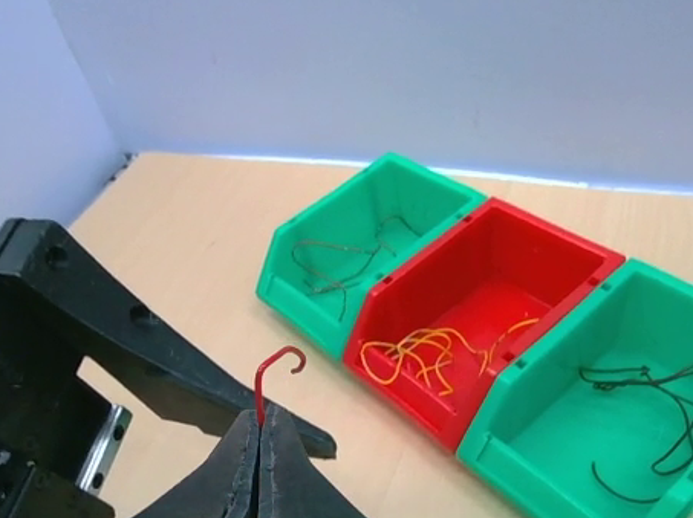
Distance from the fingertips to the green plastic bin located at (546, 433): 33.9 centimeters.
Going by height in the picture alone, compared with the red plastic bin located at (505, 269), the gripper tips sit lower.
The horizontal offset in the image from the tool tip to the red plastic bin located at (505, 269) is 19.5 centimeters right.
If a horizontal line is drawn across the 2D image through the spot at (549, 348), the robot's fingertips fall below it.
